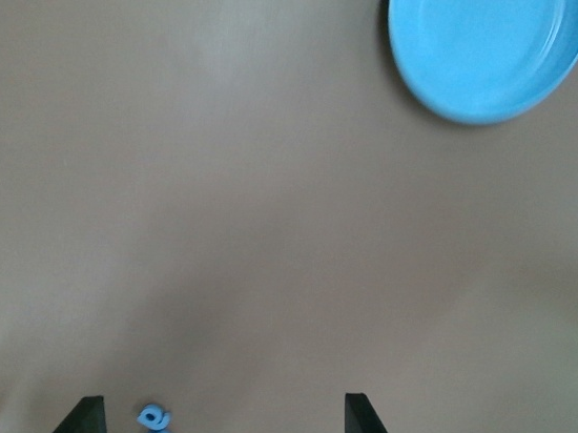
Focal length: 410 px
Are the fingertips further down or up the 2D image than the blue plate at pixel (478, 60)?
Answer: Down.
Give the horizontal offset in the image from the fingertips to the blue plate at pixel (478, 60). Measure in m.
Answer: 0.233 m right.
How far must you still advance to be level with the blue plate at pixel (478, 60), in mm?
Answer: 251 mm.
